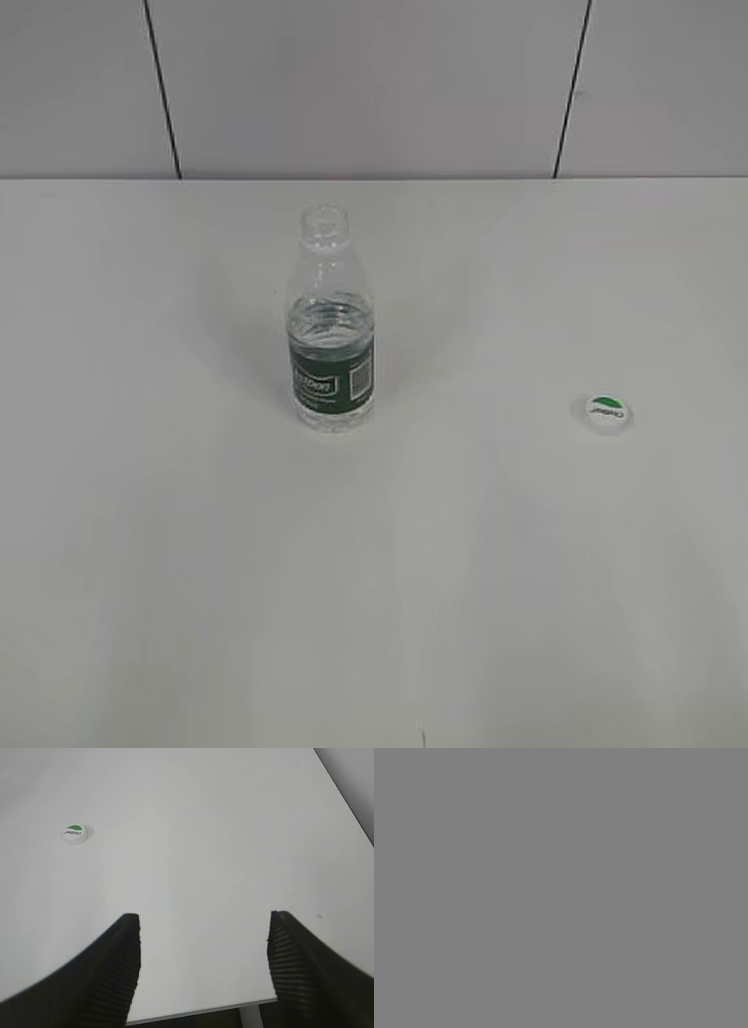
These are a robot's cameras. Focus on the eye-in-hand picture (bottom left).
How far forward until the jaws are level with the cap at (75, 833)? 34.3 centimetres
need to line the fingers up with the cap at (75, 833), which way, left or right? left
